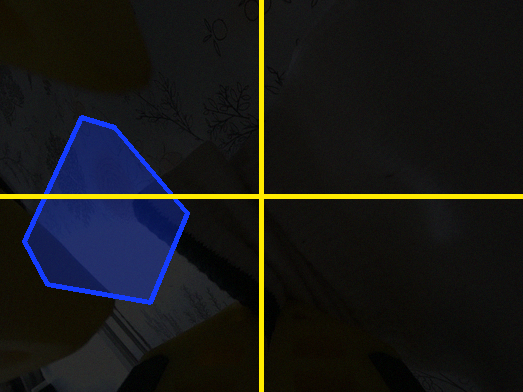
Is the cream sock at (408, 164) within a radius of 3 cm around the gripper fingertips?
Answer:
No.
